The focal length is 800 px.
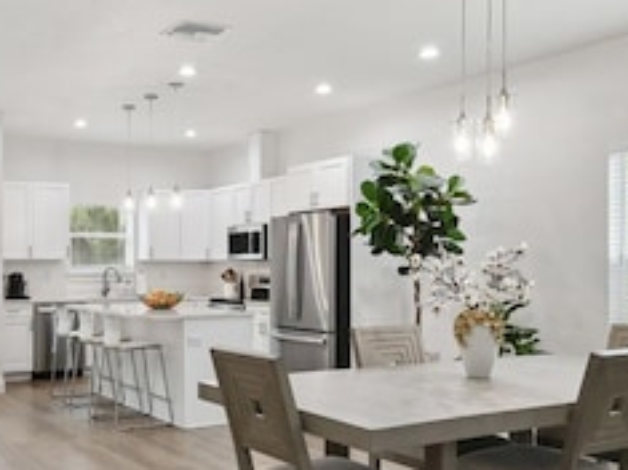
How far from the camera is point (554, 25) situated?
5.30m

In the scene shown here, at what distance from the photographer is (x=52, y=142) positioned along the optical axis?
29.5ft

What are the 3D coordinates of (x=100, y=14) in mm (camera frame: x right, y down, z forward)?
(-1269, -1295, 4589)

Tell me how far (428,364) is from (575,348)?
1956 millimetres

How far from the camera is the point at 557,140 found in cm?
603

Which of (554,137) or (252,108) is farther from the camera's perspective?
(252,108)

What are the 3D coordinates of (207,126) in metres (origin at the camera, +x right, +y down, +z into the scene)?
(-1.17, -1.14, 8.43)

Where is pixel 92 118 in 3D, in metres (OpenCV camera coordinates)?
(-2.26, -1.18, 7.85)

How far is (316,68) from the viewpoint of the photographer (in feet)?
20.0

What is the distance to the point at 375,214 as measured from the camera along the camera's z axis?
5.49 metres

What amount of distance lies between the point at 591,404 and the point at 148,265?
23.5 ft

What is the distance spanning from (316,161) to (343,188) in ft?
2.29

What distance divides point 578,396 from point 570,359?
5.05 feet

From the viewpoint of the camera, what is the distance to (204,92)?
675cm

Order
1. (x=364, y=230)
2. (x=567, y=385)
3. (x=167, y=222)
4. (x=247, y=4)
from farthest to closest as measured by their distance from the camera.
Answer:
(x=167, y=222), (x=364, y=230), (x=247, y=4), (x=567, y=385)

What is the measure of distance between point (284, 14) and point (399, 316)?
3.23 meters

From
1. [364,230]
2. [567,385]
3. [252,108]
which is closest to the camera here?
[567,385]

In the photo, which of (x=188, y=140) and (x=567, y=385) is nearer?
(x=567, y=385)

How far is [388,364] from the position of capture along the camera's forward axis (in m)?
4.33

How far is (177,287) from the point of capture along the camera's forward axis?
9871mm

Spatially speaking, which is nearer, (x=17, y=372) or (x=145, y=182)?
(x=17, y=372)

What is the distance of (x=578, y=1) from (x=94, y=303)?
234 inches

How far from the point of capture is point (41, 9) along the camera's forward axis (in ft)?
14.6
